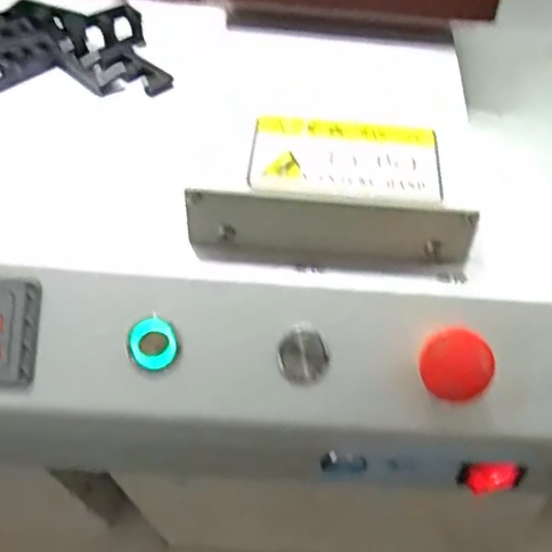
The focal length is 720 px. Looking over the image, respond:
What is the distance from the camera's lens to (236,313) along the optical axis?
29.7 centimetres

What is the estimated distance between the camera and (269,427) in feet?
0.972

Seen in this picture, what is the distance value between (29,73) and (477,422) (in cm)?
27.9

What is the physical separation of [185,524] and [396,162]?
0.357 m

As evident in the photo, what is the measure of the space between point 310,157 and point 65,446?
0.171 metres

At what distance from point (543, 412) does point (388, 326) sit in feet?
0.244

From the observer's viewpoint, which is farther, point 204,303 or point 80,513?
point 80,513

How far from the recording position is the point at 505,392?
29.0 centimetres

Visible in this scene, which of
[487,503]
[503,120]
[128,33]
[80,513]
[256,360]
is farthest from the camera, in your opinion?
[80,513]

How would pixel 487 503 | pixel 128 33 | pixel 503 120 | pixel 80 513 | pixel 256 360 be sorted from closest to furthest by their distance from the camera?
pixel 256 360, pixel 503 120, pixel 128 33, pixel 487 503, pixel 80 513

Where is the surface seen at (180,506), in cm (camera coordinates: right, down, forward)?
(-6.8, 16.8, 53.8)

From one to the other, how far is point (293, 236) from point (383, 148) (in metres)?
0.054

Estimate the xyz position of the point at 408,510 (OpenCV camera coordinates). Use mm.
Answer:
(101, 179, 545)

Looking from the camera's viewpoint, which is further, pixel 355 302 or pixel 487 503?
pixel 487 503

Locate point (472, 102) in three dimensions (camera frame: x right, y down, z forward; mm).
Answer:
(105, -92, 374)

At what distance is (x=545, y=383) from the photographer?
0.293 m

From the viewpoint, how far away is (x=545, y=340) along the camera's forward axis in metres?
0.291

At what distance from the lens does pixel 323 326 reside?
0.973ft

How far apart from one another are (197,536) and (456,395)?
0.344 m

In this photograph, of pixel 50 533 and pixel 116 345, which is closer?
pixel 116 345

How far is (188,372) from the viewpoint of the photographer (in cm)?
29.8

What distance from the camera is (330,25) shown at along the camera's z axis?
37.4cm

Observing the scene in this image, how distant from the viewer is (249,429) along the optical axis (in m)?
0.299
